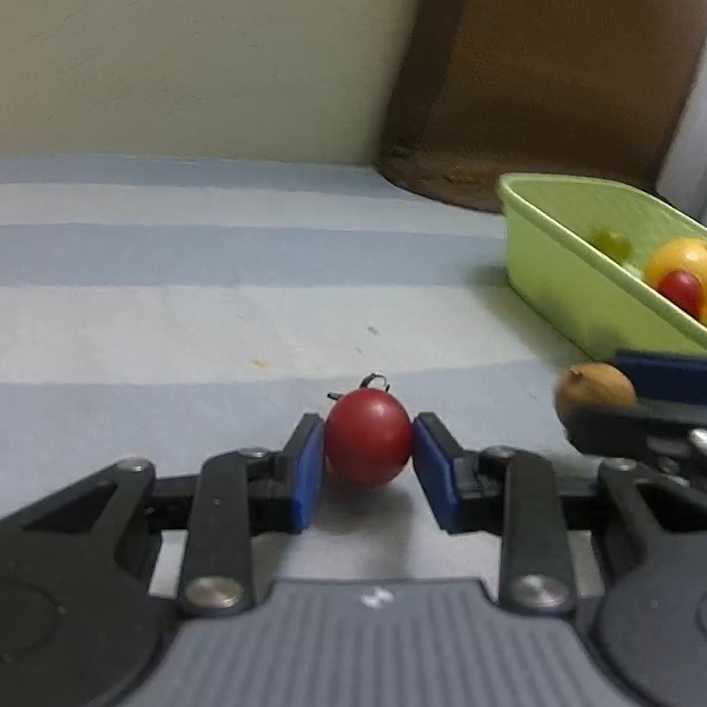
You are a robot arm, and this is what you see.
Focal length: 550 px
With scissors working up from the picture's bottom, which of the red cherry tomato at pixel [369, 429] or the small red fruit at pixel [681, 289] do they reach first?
the red cherry tomato

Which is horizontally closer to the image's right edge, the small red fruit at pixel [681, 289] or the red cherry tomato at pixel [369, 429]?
the small red fruit

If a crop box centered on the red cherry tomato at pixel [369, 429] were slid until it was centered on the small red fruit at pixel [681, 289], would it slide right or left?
right

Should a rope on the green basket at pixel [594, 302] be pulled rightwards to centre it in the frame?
no

